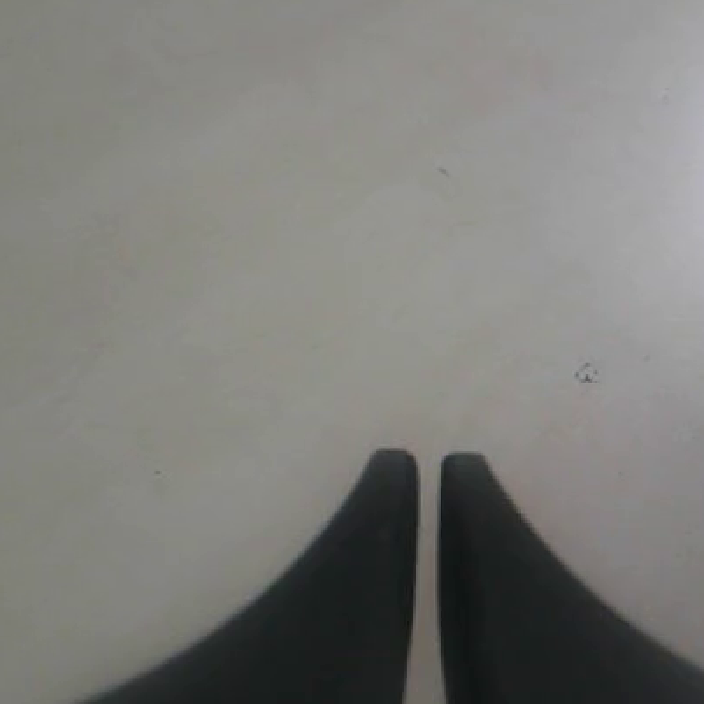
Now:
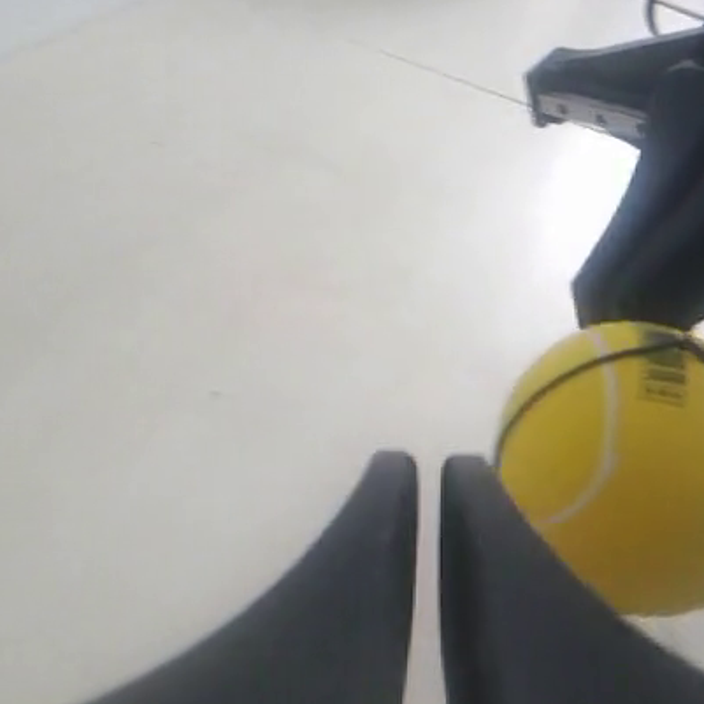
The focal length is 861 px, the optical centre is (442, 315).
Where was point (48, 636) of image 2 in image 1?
[248, 366]
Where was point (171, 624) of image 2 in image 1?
[369, 393]
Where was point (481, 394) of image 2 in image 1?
out of view
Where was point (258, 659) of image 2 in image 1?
on the gripper
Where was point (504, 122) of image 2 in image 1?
out of view
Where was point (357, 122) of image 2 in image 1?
out of view
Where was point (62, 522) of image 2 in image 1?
[274, 256]
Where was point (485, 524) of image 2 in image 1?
on the gripper
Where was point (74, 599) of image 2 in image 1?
[278, 337]
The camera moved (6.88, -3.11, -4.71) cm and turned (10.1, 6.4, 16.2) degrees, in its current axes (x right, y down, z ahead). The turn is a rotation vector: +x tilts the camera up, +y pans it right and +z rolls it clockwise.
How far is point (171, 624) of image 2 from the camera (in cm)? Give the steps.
Match in image 1: (369, 393)
Lens distortion: small
Without the rotation = (369, 393) rotated by (-10.1, -6.4, -16.2) degrees = (316, 583)
Shift in x = 316 - 171 = 145 px
Pixels from centre = 316 - 442 = -126 px
Depth = (focal length * move right - pixels from centre * move ahead) / shift = (861 * 6.88 - (-126) * (-4.71)) / 145 = (5923.68 - 593.46) / 145 = 5330.22 / 145 = 36.8 cm
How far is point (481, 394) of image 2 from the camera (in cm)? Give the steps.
Match in image 1: out of view, so can't triangulate
Estimated depth: about 52.1 cm
